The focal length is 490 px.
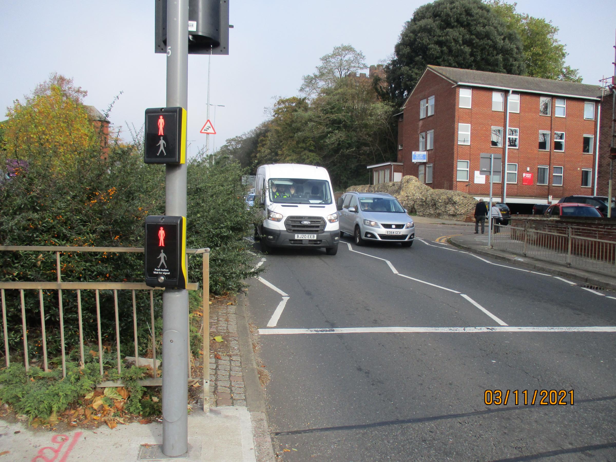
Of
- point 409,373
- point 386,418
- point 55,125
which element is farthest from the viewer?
point 55,125

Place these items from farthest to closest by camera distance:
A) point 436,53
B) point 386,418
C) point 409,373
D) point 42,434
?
point 436,53
point 409,373
point 386,418
point 42,434

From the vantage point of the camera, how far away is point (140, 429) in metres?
3.54

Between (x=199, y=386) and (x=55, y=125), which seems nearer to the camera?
(x=199, y=386)

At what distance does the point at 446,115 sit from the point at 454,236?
19741 millimetres

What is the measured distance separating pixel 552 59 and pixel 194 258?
62.9m

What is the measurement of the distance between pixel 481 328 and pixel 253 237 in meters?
4.24

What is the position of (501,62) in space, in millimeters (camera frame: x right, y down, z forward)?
(18961, -16546, 48531)

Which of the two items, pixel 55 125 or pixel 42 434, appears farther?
pixel 55 125

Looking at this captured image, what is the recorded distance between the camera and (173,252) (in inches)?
121

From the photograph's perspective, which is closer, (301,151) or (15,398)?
(15,398)

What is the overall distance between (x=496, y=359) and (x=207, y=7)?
4567mm

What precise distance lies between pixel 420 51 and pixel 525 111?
595 inches

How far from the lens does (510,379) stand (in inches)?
193

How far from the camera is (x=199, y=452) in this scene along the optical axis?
326 centimetres

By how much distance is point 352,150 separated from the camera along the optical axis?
53344mm

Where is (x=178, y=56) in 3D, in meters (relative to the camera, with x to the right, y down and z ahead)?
(-0.81, -1.09, 3.10)

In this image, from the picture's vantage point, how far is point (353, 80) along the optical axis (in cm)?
5359

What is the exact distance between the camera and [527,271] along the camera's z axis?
12445mm

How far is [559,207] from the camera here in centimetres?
2288

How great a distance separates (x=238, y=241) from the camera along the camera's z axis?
25.0 ft

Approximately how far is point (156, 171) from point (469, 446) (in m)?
4.53

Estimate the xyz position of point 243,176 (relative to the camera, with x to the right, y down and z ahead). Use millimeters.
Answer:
(-1283, -1085, 9797)
